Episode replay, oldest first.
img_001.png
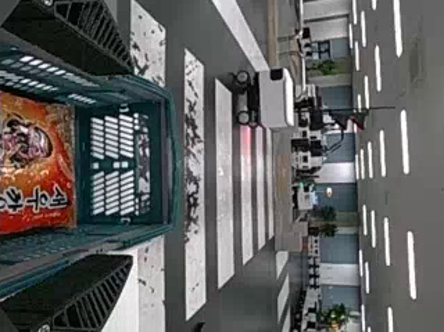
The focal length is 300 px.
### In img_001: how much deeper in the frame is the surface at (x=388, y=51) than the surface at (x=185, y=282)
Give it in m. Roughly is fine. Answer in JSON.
{"result_m": 4.3}

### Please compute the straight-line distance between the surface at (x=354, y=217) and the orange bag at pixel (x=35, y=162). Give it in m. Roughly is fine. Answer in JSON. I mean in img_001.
{"result_m": 15.0}

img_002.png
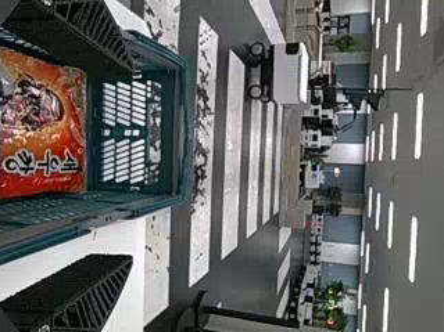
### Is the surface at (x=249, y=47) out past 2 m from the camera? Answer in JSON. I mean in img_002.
{"result": true}

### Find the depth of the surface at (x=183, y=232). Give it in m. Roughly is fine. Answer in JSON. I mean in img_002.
{"result_m": 2.4}

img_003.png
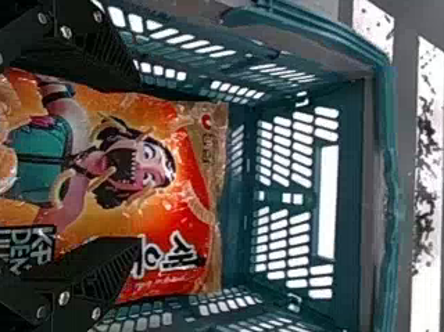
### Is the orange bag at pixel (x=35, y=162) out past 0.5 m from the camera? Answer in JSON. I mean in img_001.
{"result": false}

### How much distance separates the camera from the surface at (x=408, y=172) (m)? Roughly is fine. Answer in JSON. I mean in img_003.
{"result_m": 1.9}

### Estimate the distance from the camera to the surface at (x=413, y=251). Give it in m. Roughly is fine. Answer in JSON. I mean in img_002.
{"result_m": 5.4}

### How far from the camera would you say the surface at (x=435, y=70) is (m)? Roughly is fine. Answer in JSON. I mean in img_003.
{"result_m": 2.1}

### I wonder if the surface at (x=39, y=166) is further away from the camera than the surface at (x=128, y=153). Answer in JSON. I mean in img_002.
{"result": false}

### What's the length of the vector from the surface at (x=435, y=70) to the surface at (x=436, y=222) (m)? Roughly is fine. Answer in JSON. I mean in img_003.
{"result_m": 1.1}

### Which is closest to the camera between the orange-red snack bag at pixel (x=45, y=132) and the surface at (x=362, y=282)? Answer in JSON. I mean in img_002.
{"result": "orange-red snack bag at pixel (x=45, y=132)"}

